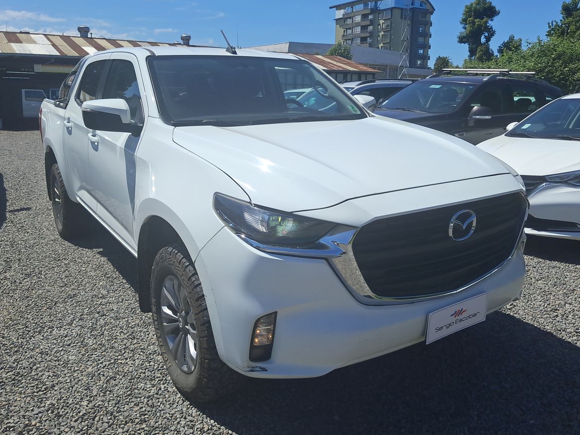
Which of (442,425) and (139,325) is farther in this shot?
(139,325)

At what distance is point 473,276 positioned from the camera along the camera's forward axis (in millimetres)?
2392

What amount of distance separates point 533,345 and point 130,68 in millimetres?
3195

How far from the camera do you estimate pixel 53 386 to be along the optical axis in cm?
268

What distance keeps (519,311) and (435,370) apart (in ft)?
3.63

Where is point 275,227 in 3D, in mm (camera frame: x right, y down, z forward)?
(-58, 39, 1984)

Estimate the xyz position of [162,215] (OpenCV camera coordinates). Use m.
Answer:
(-0.62, -0.01, 2.43)

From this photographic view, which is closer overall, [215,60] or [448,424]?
[448,424]

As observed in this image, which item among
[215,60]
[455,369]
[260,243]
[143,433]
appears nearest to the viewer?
[260,243]

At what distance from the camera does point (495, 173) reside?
2541 mm

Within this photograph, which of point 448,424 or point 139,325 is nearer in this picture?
point 448,424

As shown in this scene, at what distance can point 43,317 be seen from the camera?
347cm

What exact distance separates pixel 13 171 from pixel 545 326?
9.44 metres

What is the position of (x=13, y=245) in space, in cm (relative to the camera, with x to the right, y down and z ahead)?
(-280, 28, 508)

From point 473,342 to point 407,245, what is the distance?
1410 millimetres

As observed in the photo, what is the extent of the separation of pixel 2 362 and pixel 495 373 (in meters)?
2.82

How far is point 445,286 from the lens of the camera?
2.27 meters

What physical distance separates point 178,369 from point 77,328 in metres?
1.13

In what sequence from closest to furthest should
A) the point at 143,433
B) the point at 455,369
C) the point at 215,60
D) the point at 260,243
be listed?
1. the point at 260,243
2. the point at 143,433
3. the point at 455,369
4. the point at 215,60

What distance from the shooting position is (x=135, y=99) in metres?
3.22

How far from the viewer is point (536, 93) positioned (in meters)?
8.15

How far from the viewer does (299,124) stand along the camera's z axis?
307 cm

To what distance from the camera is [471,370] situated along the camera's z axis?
2871mm
